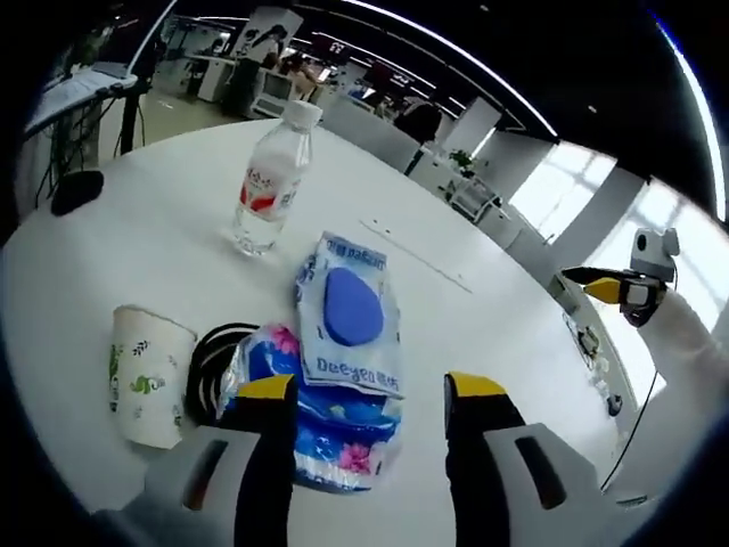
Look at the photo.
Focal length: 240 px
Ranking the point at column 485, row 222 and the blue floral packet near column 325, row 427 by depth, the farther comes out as the point at column 485, row 222.
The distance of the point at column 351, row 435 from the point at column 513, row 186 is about 4.9 m.
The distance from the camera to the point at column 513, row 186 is 3.9 m.
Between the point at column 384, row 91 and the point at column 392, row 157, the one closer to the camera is the point at column 392, row 157.
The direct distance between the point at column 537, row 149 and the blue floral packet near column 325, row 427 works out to 5.4 m.
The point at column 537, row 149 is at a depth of 3.5 m.
